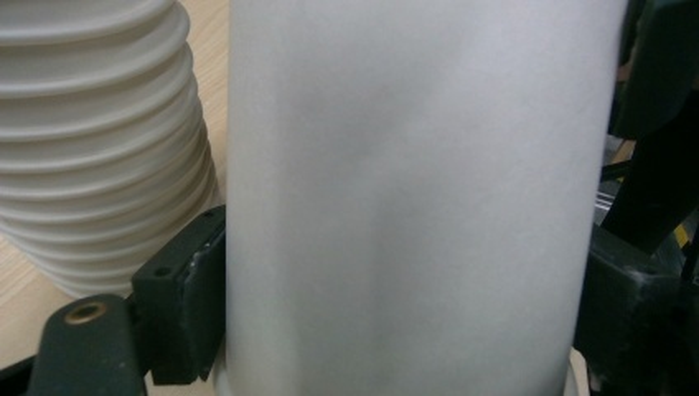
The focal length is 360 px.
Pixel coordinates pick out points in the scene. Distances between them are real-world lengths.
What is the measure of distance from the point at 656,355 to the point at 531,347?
0.023m

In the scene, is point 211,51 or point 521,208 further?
point 211,51

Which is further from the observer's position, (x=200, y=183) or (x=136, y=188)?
(x=200, y=183)

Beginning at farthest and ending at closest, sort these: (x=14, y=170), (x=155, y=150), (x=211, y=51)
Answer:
(x=211, y=51)
(x=155, y=150)
(x=14, y=170)

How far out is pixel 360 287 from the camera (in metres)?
0.057

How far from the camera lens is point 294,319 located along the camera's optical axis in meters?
0.060

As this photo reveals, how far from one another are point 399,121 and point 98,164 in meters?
0.105

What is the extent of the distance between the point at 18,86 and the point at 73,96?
0.035 ft

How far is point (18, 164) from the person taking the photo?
0.102 m

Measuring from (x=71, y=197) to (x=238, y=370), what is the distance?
0.285 feet

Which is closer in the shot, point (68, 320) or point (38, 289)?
point (68, 320)

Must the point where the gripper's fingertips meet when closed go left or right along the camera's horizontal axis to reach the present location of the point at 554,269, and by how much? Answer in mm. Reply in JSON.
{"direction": "right", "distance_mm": 24}

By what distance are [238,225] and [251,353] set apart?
25 millimetres

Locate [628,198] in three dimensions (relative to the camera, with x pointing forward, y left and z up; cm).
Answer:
(38.8, -30.5, -0.1)

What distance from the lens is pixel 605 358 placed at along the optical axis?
0.065 meters

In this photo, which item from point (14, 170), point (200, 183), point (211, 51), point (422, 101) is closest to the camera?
point (422, 101)

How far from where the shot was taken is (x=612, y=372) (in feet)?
0.213

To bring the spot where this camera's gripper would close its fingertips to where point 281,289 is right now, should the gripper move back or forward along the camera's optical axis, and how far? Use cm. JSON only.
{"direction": "back", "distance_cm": 5.3}

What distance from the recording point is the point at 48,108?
94 millimetres

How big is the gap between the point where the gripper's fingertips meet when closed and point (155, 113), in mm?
83

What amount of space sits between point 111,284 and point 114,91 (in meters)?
0.094

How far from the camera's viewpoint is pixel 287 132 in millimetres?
54

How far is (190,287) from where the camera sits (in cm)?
6.7

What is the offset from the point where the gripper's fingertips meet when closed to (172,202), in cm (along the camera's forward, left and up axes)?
(3.1, 8.2, 0.6)

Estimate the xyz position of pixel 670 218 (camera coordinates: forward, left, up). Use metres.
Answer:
(0.371, -0.335, -0.021)

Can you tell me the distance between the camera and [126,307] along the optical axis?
6.5 cm

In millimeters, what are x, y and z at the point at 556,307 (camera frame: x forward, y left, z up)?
(61, -35, -19)
